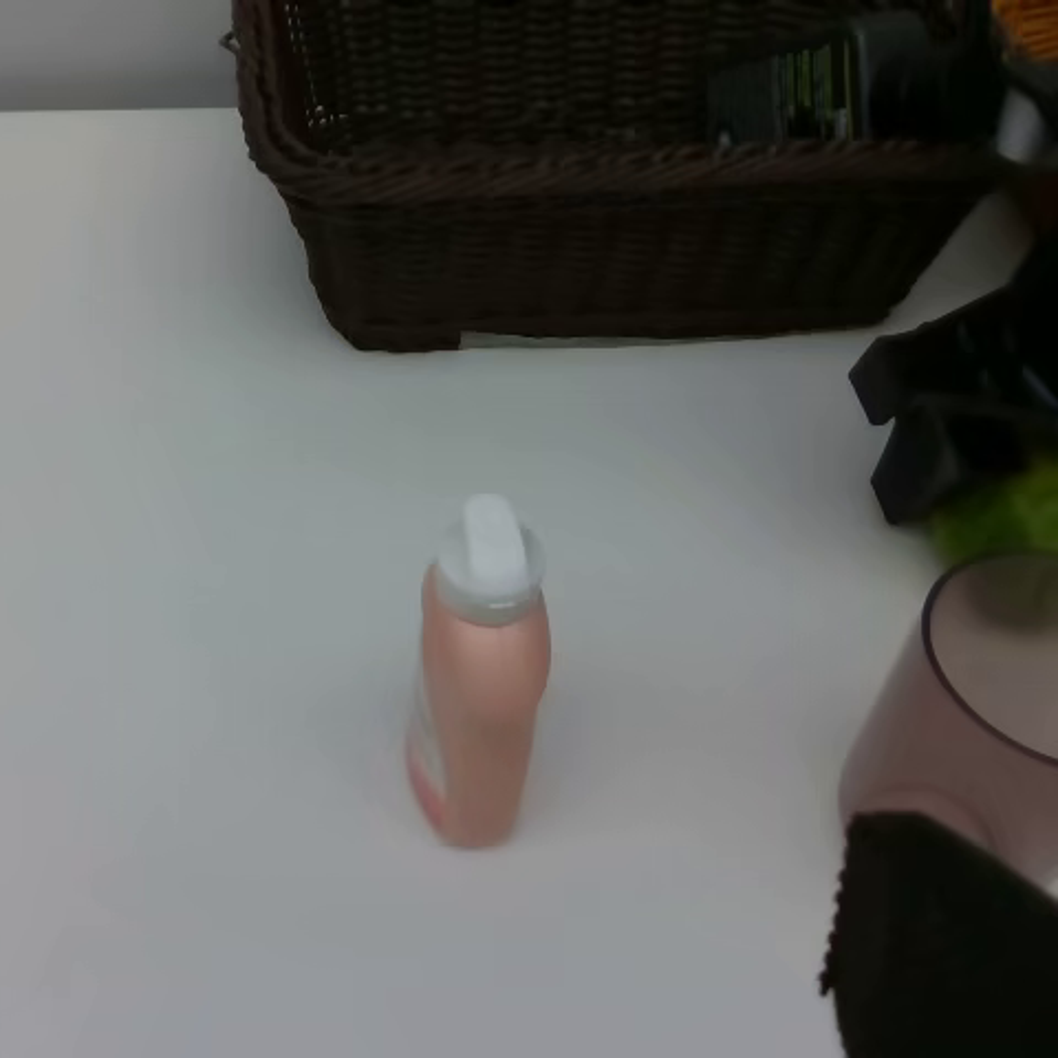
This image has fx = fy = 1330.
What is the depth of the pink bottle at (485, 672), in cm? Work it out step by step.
True span ≈ 3.4 cm
Opposite edges: (422, 666), (547, 678)
Span in the image = √((547 − 422)² + (678 − 666)²) = 126 px
Distance = focal length × true span ÷ span in the image = 1330 × 3.4 ÷ 126 = 35.9 cm
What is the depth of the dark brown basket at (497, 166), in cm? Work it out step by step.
True span ≈ 24.4 cm
Opposite edges: (267, 175), (992, 175)
Span in the image = 992 − 267 = 725 px
Distance = focal length × true span ÷ span in the image = 1330 × 24.4 ÷ 725 = 44.8 cm
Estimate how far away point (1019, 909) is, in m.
0.098
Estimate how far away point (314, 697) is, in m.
0.435
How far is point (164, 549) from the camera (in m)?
0.472
